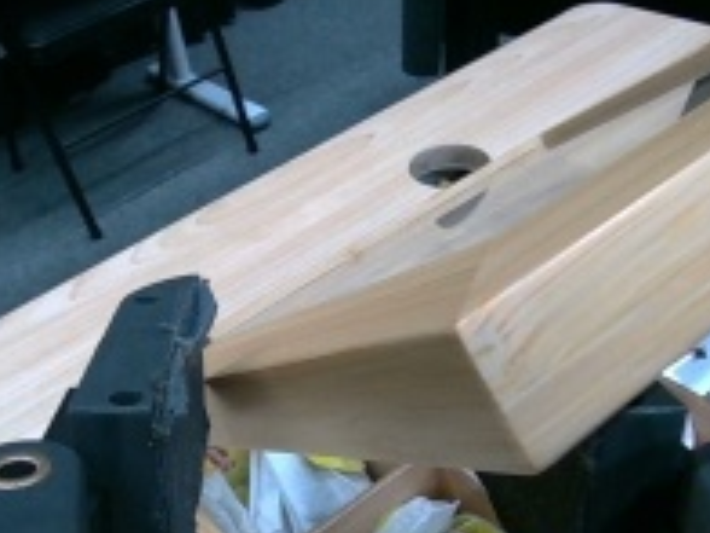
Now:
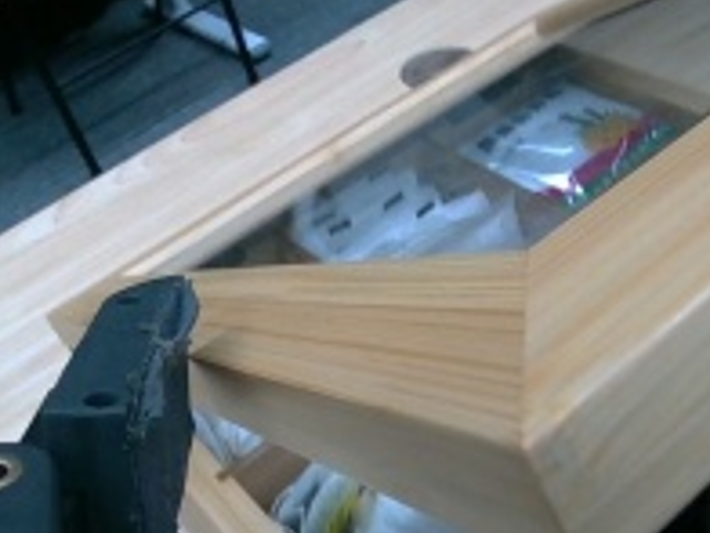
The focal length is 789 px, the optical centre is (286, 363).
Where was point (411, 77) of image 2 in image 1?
[418, 172]
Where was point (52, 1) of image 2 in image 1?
[59, 64]
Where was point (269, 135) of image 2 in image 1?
[283, 222]
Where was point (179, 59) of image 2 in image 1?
[180, 125]
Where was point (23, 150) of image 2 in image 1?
[23, 206]
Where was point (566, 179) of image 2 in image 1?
hidden
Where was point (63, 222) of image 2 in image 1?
[79, 299]
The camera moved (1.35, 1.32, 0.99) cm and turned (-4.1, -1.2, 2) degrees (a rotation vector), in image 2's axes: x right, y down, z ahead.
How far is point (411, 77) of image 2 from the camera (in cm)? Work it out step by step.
Match in image 1: (418, 172)
Lens distortion: small
Corrected for the turn = (418, 172) rotated by (4.1, 1.2, -2) degrees = (430, 105)
Parallax in y = 105 - 77 = 28 px
Pixels from centre = 105 - 363 = -258 px
Depth = (focal length · move down - pixels from centre · move ahead) / parallax = (789 · 1.32 - (-258) · 0.99) / 28 = (1041.48 - (-255.42)) / 28 = 1296.9 / 28 = 46.3 cm
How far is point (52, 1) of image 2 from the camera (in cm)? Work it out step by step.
Match in image 1: (59, 64)
Lens distortion: small
Corrected for the turn = (59, 64) rotated by (4.1, 1.2, -2) degrees = (59, 8)
Parallax in x = 59 - 52 = 7 px, too small to triangulate
Estimated depth ≈ 203.4 cm
